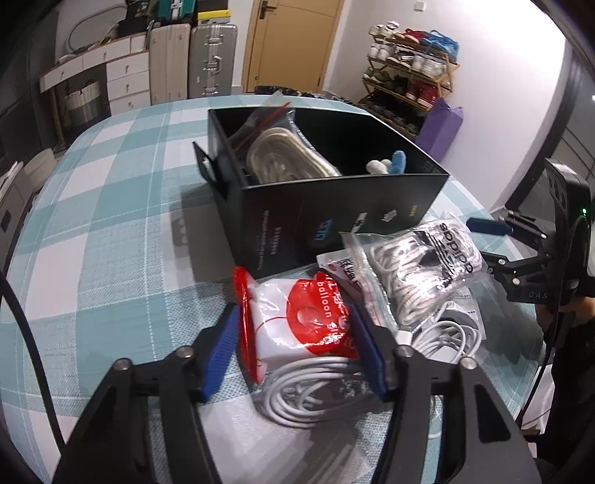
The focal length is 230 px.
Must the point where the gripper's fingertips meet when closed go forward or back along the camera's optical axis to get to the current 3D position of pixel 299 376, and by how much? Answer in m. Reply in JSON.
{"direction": "back", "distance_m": 0.035}

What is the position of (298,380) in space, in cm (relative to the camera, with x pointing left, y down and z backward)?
(-0.1, 6.2, -9.4)

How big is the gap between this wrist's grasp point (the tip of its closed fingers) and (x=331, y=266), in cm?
3.9

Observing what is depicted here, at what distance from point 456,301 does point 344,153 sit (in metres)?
0.189

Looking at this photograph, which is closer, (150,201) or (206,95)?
(150,201)

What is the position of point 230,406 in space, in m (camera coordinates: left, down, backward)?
(0.034, 0.082, -0.094)

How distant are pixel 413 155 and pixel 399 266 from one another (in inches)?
4.77

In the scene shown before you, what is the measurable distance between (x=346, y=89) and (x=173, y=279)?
8.277 ft

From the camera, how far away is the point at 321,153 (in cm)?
22.8

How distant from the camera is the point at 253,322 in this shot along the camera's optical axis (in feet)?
0.349

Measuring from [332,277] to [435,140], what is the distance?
1418 mm

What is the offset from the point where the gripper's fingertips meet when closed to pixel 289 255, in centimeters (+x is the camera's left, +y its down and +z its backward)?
(0.4, -3.0, -0.6)

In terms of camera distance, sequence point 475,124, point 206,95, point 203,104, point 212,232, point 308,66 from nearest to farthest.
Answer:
1. point 212,232
2. point 203,104
3. point 475,124
4. point 206,95
5. point 308,66

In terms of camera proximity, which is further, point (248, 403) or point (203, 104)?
point (203, 104)

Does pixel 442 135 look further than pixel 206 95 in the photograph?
No

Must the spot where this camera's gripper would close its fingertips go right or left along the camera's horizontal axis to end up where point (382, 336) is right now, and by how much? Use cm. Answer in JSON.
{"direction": "right", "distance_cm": 3.6}

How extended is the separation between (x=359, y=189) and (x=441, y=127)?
4.598 feet

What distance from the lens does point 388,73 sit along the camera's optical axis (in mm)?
1309

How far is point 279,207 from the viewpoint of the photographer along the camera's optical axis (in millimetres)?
104

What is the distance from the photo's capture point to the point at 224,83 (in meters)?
1.370

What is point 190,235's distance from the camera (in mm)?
160

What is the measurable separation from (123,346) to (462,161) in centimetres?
173.3

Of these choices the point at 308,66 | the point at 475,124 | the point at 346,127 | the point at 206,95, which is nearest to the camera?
the point at 346,127

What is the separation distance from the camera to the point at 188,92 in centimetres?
131.9

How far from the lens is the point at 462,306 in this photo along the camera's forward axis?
14.4 centimetres

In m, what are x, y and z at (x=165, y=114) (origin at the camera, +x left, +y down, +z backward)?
(0.241, -0.246, -0.317)

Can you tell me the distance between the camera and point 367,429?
0.095m
